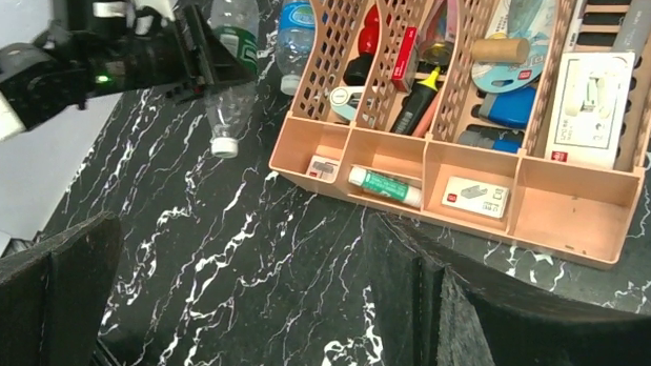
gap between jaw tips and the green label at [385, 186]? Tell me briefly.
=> It measures 13.7 inches.
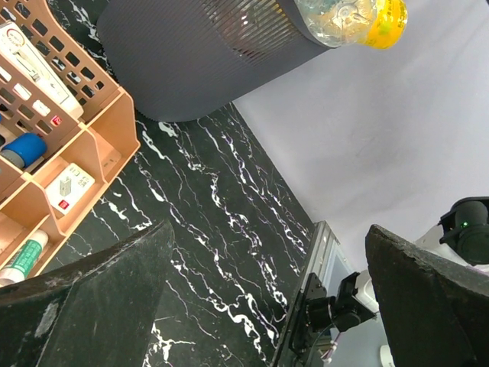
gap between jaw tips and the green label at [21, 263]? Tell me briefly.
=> It measures 9.6 inches.
